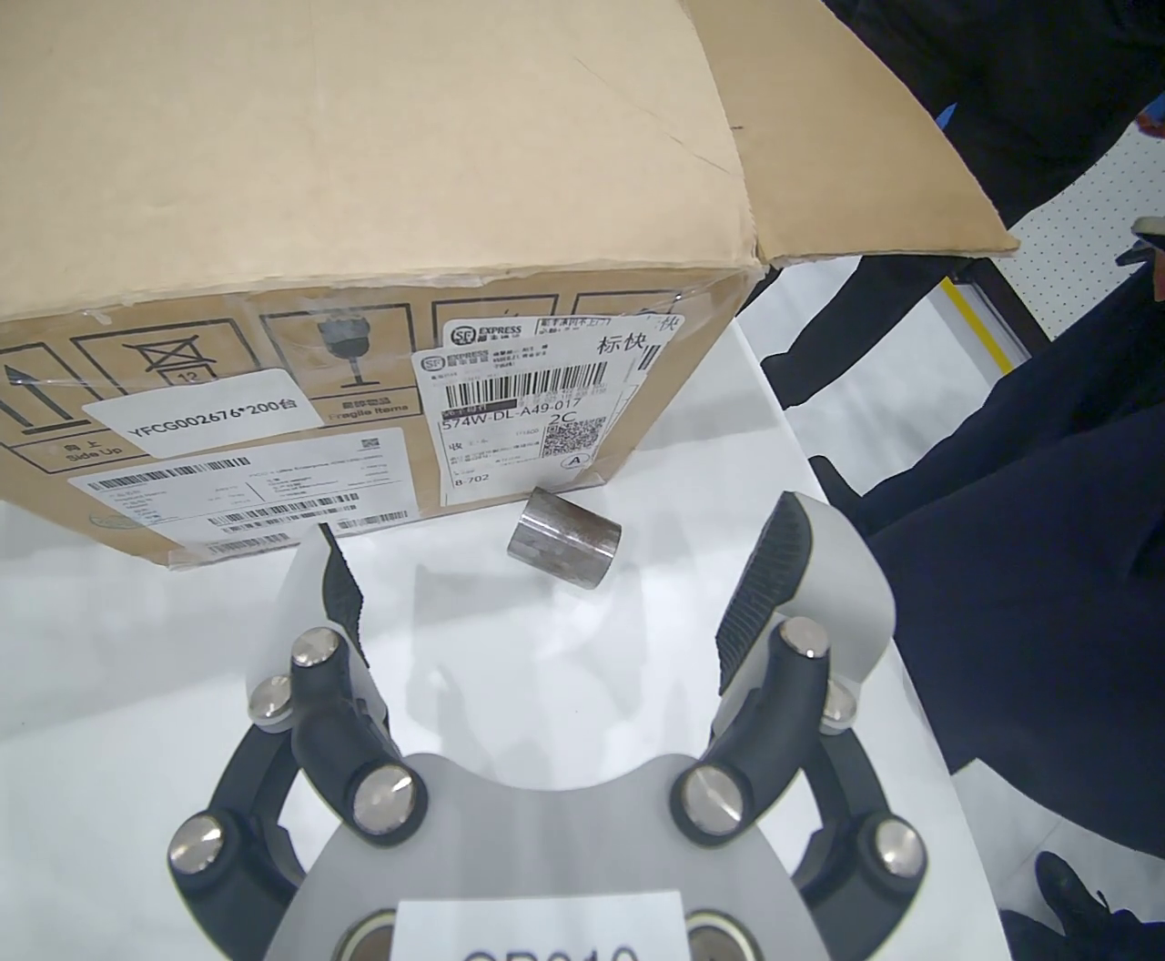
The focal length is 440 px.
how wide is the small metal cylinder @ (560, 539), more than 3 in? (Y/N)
N
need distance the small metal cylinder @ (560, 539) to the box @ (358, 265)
0.146 m
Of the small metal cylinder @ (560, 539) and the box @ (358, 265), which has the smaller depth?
the box
